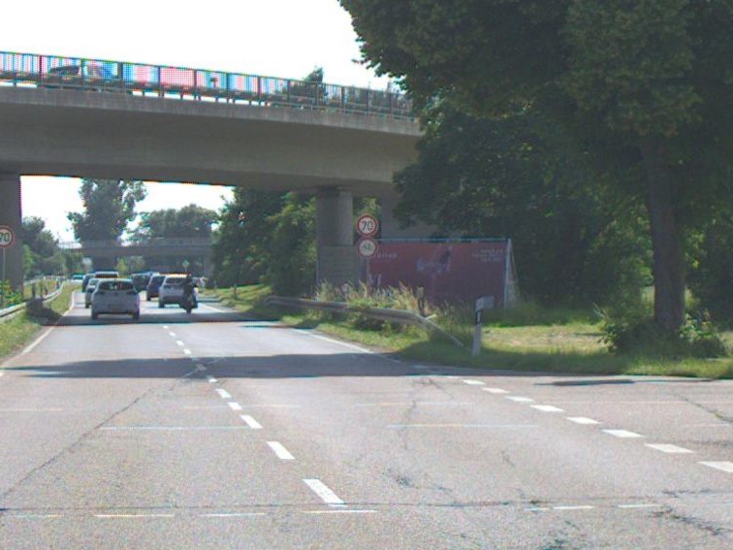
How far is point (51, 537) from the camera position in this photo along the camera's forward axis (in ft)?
61.8

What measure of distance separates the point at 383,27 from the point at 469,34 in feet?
7.42

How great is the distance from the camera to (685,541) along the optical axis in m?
19.2

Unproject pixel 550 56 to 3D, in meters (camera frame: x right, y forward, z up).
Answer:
(3.52, 64.29, 4.15)

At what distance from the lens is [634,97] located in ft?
200

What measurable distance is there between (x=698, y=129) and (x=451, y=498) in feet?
126

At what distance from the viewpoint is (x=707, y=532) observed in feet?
65.2

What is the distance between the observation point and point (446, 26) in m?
61.8

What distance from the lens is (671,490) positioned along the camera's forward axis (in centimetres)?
2370

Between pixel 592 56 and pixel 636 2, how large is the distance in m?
4.38

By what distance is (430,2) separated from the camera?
62.5 m

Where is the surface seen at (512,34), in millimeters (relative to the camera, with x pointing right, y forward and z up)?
(2689, 62012, 4434)

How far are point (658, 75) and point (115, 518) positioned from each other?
40.2 meters

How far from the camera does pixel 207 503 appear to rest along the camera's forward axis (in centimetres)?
2189

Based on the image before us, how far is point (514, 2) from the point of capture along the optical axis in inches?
2480

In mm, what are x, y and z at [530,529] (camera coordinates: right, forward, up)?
(995, 20268, -1535)
